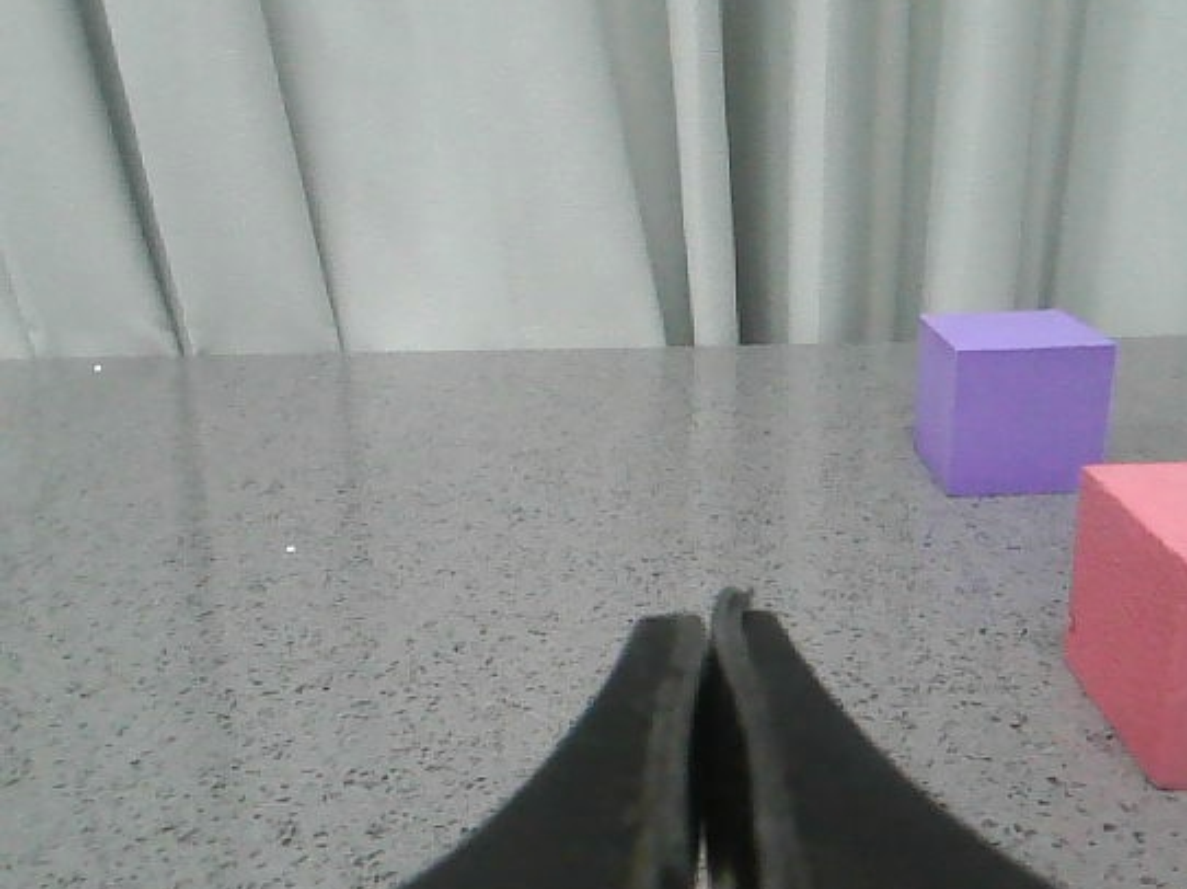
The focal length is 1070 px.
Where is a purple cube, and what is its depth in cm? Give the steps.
Position in the image: (1015, 384)
Edge pixels: (918, 401), (1109, 401)
Size in pixels = 1109 - 918 = 191 px
True size: about 7.5 cm
Depth = focal length * true size / size in pixels = 1070 * 7.5 / 191 = 42.0 cm
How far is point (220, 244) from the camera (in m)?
0.622
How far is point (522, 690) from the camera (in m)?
0.301
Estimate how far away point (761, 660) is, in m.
0.106
